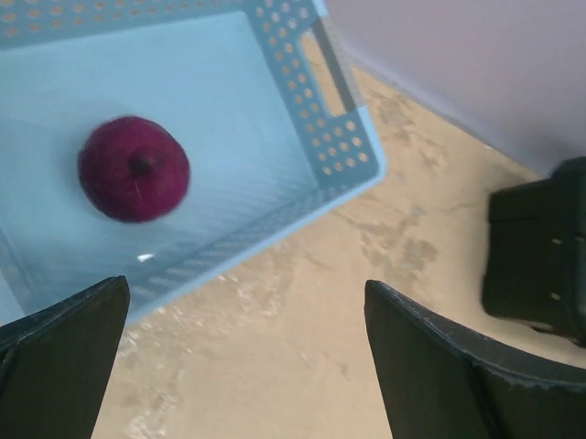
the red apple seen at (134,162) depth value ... 10 inches
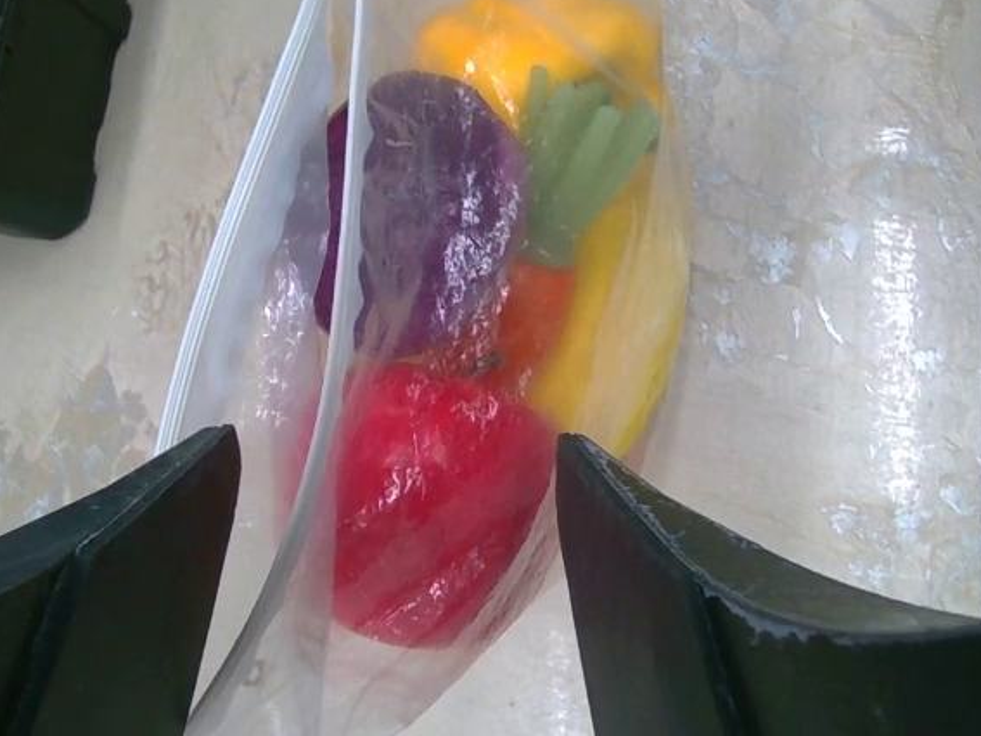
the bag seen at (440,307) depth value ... 7 inches
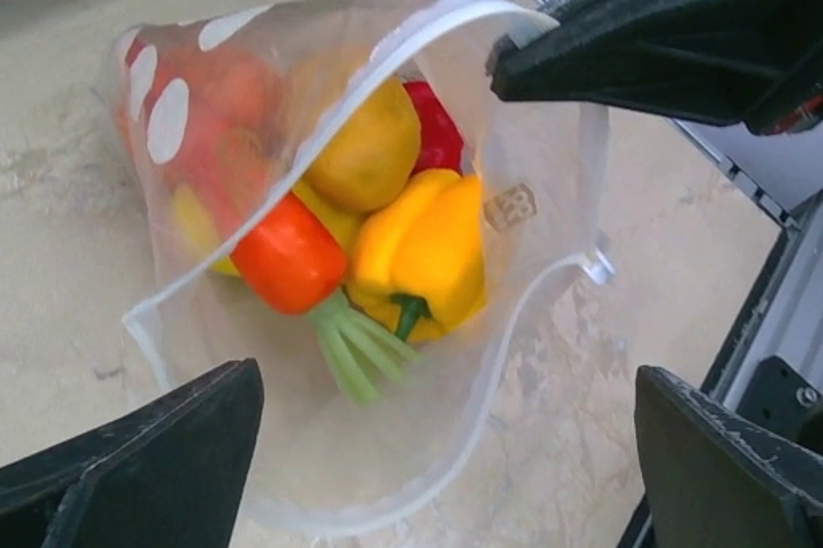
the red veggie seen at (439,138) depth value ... 14 inches
